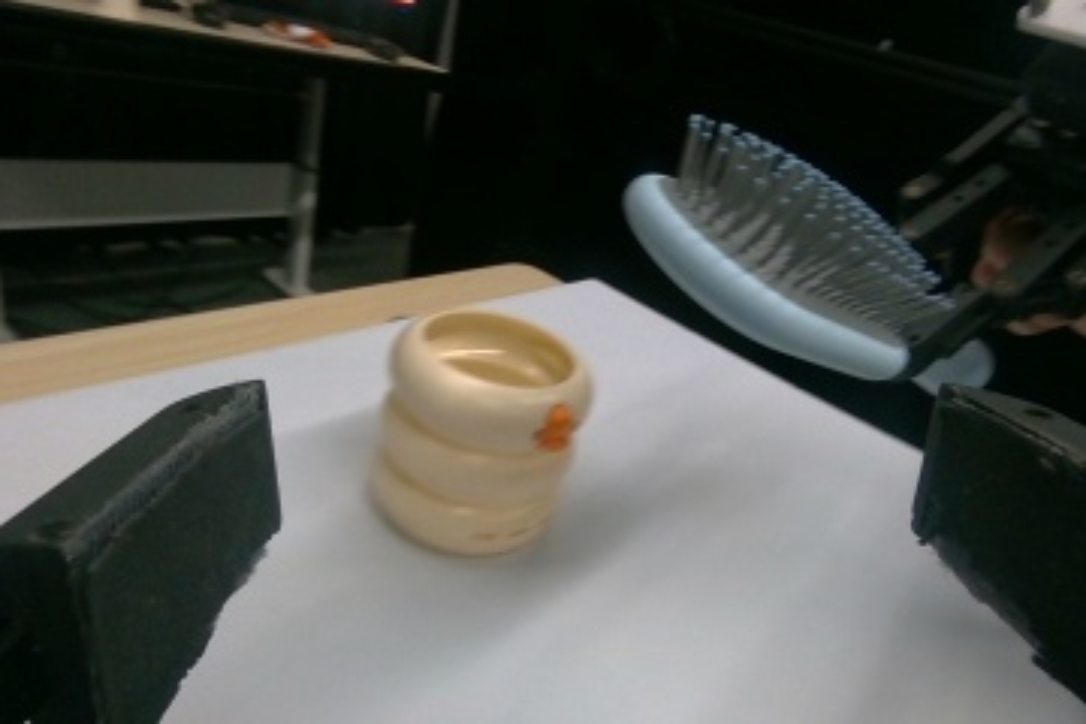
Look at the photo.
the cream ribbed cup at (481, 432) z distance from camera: 29.2 cm.
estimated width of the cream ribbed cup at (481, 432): 9.7 cm.
